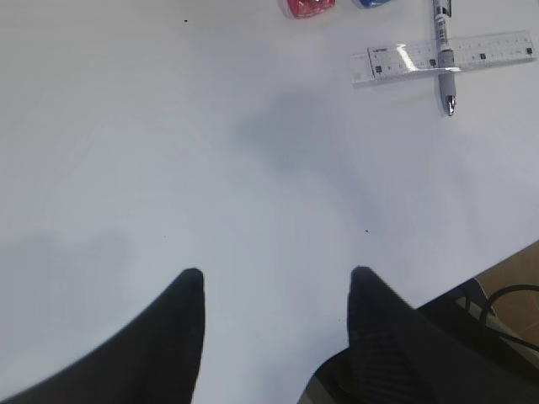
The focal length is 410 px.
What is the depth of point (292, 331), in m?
0.310
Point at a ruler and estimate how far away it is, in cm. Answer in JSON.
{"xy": [414, 59], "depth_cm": 34.4}
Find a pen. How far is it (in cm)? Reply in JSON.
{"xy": [444, 58], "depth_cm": 34.8}
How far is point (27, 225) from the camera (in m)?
0.306
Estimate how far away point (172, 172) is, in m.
0.321
